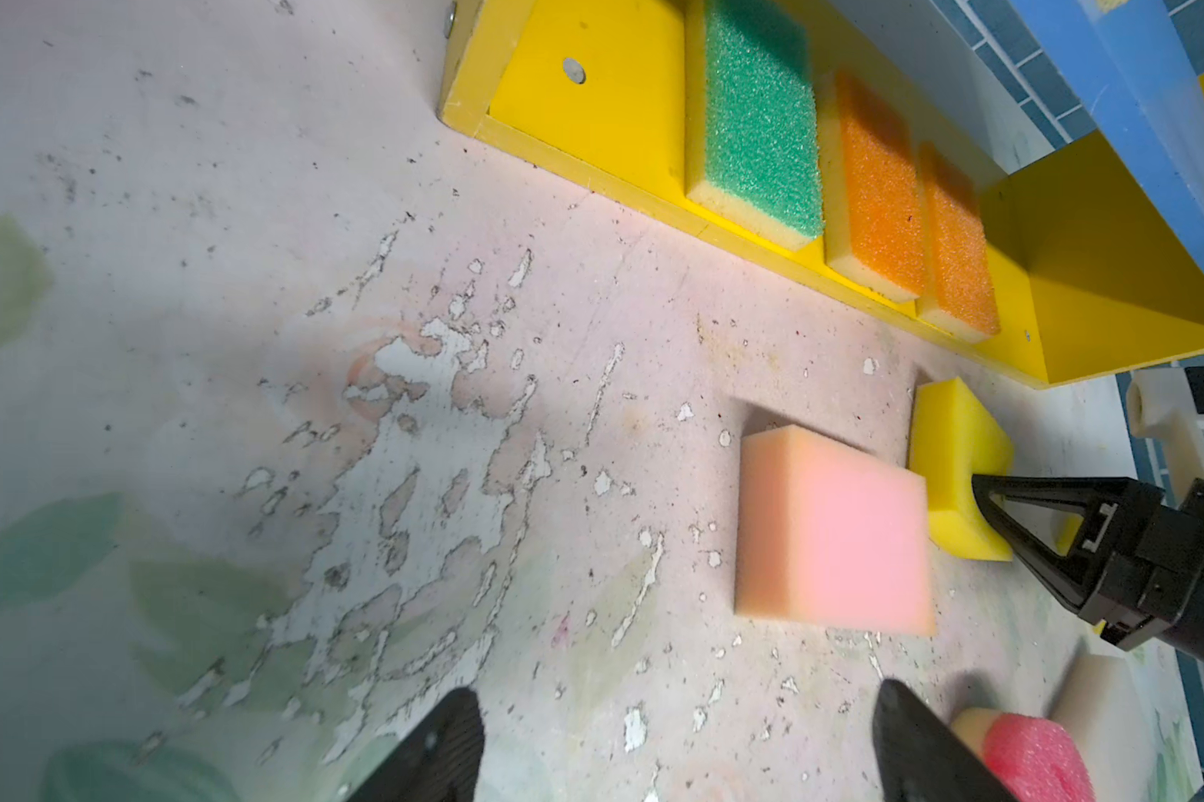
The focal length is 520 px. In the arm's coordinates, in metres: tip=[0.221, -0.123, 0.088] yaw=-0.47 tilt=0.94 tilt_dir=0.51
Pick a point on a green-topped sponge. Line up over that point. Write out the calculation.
Green-topped sponge: pixel (751, 99)
Spot straight below the gripper: (499, 650)
Gap right in the image: about 0.082 m
Gap up in the image: about 0.210 m
Image right, in the arm's axes = (cos(yaw), sin(yaw)) = (cos(-0.47), sin(-0.47)) = (0.892, -0.453)
Image up, in the arm's axes = (-sin(yaw), cos(yaw)) = (0.453, 0.892)
Move = gap right * image right + gap up * image up = 0.082 * (0.892, -0.453) + 0.210 * (0.453, 0.892) = (0.168, 0.150) m
Goal = tip + move = (0.221, -0.123) + (0.168, 0.150) = (0.389, 0.027) m
Distance to move = sqrt(0.168^2 + 0.150^2) = 0.225 m
Lined up before the move (within 0.02 m)? 0.225 >= 0.02, so no
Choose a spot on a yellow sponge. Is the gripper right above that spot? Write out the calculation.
Yellow sponge: pixel (956, 442)
Spot straight below the gripper: (499, 650)
Gap right in the image: about 0.247 m
Gap up in the image: about 0.084 m
Image right, in the arm's axes = (cos(yaw), sin(yaw)) = (cos(-0.47), sin(-0.47)) = (0.892, -0.453)
Image up, in the arm's axes = (-sin(yaw), cos(yaw)) = (0.453, 0.892)
Move = gap right * image right + gap up * image up = 0.247 * (0.892, -0.453) + 0.084 * (0.453, 0.892) = (0.258, -0.037) m
Goal = tip + move = (0.221, -0.123) + (0.258, -0.037) = (0.479, -0.160) m
Distance to move = sqrt(0.258^2 + (-0.037)^2) = 0.261 m
Lined up (within 0.02 m)? 0.261 >= 0.02, so no
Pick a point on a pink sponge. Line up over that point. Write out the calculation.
Pink sponge: pixel (1023, 746)
Spot straight below the gripper: (499, 650)
Gap right in the image: about 0.256 m
Gap up in the image: about -0.061 m
Image right, in the arm's axes = (cos(yaw), sin(yaw)) = (cos(-0.47), sin(-0.47)) = (0.892, -0.453)
Image up, in the arm's axes = (-sin(yaw), cos(yaw)) = (0.453, 0.892)
Move = gap right * image right + gap up * image up = 0.256 * (0.892, -0.453) + (-0.061) * (0.453, 0.892) = (0.201, -0.170) m
Goal = tip + move = (0.221, -0.123) + (0.201, -0.170) = (0.422, -0.293) m
Distance to move = sqrt(0.201^2 + (-0.170)^2) = 0.263 m
Lined up before the move (within 0.02 m)? 0.263 >= 0.02, so no
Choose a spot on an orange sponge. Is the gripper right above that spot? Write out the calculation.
Orange sponge: pixel (869, 176)
Spot straight below the gripper: (499, 650)
Gap right in the image: about 0.172 m
Gap up in the image: about 0.213 m
Image right, in the arm's axes = (cos(yaw), sin(yaw)) = (cos(-0.47), sin(-0.47)) = (0.892, -0.453)
Image up, in the arm's axes = (-sin(yaw), cos(yaw)) = (0.453, 0.892)
Move = gap right * image right + gap up * image up = 0.172 * (0.892, -0.453) + 0.213 * (0.453, 0.892) = (0.250, 0.112) m
Goal = tip + move = (0.221, -0.123) + (0.250, 0.112) = (0.471, -0.011) m
Distance to move = sqrt(0.250^2 + 0.112^2) = 0.274 m
Lined up (within 0.02 m)? 0.274 >= 0.02, so no
